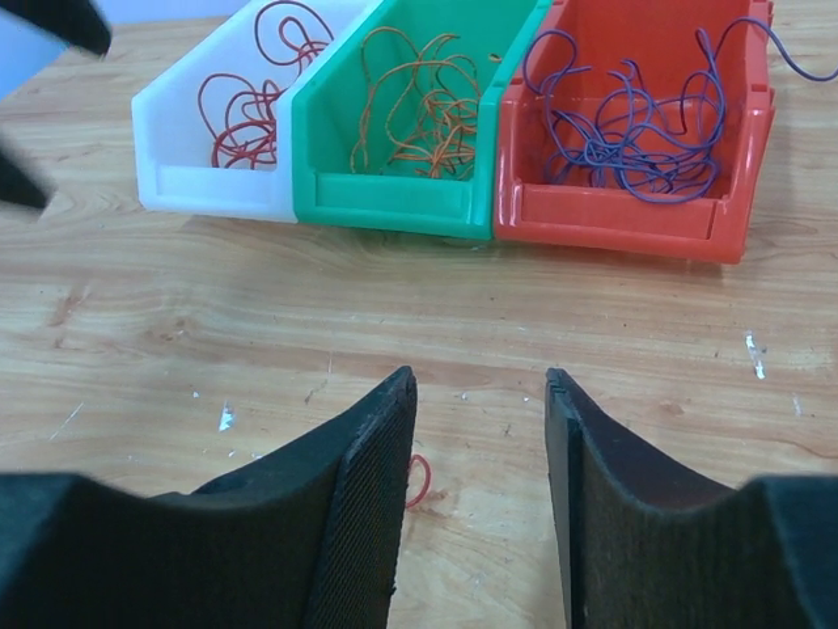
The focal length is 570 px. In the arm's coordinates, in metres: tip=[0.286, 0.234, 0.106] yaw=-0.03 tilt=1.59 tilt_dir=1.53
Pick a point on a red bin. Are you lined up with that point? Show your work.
Red bin: pixel (609, 223)
Spot straight below the gripper: (532, 524)
Error right in the image ≈ 0.047 m
Error up in the image ≈ 0.125 m
Image right, in the arm's axes = (cos(yaw), sin(yaw)) = (cos(-0.03), sin(-0.03)) = (1.000, -0.030)
Image up, in the arm's axes = (-sin(yaw), cos(yaw)) = (0.030, 1.000)
Move = error right * image right + error up * image up = 0.047 * (1.000, -0.030) + 0.125 * (0.030, 1.000) = (0.051, 0.124) m
Target = tip + move = (0.286, 0.234) + (0.051, 0.124) = (0.337, 0.358) m
Length of the move = sqrt(0.051^2 + 0.124^2) = 0.134 m
Lined up (within 0.02 m)? 0.134 >= 0.02, so no
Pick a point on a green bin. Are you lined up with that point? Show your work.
Green bin: pixel (386, 195)
Spot straight below the gripper: (532, 524)
Error right in the image ≈ -0.067 m
Error up in the image ≈ 0.164 m
Image right, in the arm's axes = (cos(yaw), sin(yaw)) = (cos(-0.03), sin(-0.03)) = (1.000, -0.030)
Image up, in the arm's axes = (-sin(yaw), cos(yaw)) = (0.030, 1.000)
Move = error right * image right + error up * image up = -0.067 * (1.000, -0.030) + 0.164 * (0.030, 1.000) = (-0.062, 0.166) m
Target = tip + move = (0.286, 0.234) + (-0.062, 0.166) = (0.224, 0.400) m
Length of the move = sqrt((-0.062)^2 + 0.166^2) = 0.177 m
Lined up (within 0.02 m)? 0.177 >= 0.02, so no
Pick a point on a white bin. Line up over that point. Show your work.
White bin: pixel (203, 184)
Spot straight below the gripper: (532, 524)
Error right in the image ≈ -0.190 m
Error up in the image ≈ 0.202 m
Image right, in the arm's axes = (cos(yaw), sin(yaw)) = (cos(-0.03), sin(-0.03)) = (1.000, -0.030)
Image up, in the arm's axes = (-sin(yaw), cos(yaw)) = (0.030, 1.000)
Move = error right * image right + error up * image up = -0.190 * (1.000, -0.030) + 0.202 * (0.030, 1.000) = (-0.184, 0.208) m
Target = tip + move = (0.286, 0.234) + (-0.184, 0.208) = (0.102, 0.442) m
Length of the move = sqrt((-0.184)^2 + 0.208^2) = 0.278 m
Lined up to begin with (within 0.02 m)? 0.278 >= 0.02, so no
